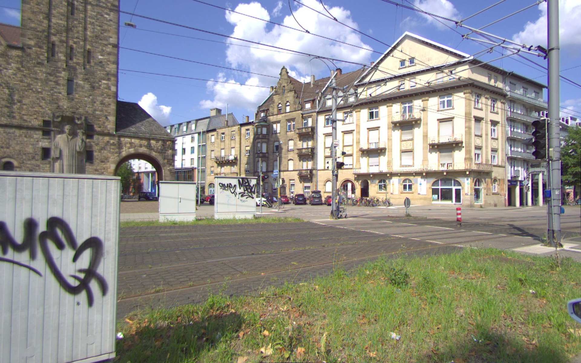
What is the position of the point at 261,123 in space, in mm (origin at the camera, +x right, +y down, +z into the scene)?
(-6164, -11362, 58597)

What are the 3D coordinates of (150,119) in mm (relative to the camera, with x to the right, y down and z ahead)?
(-15058, -6518, 31499)

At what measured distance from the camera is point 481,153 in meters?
40.4

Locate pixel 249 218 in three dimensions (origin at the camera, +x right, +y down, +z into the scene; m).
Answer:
(-2.10, 1.62, 14.54)

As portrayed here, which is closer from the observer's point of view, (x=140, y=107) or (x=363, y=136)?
(x=140, y=107)

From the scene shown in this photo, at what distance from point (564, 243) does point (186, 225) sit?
12.3 meters

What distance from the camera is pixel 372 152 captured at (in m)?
46.3

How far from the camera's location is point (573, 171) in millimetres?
51478

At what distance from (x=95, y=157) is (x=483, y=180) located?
4604 cm

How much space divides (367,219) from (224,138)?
5468cm

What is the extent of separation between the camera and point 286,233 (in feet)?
31.9

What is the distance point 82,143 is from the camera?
87.9 feet

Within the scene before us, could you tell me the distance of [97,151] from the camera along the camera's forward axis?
27666 millimetres

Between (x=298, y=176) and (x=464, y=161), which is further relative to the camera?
(x=298, y=176)

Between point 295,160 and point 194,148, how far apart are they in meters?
30.4

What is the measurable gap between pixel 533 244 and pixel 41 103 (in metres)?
34.3

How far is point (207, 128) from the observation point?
6930 centimetres

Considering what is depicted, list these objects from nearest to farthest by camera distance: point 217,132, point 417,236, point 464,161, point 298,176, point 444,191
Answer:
point 417,236 < point 464,161 < point 444,191 < point 298,176 < point 217,132

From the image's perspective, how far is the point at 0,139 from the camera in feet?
80.0

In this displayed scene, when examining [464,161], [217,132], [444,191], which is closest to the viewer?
[464,161]

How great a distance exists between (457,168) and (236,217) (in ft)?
114

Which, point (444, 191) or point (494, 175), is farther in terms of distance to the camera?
point (444, 191)

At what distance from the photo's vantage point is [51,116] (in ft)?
84.1
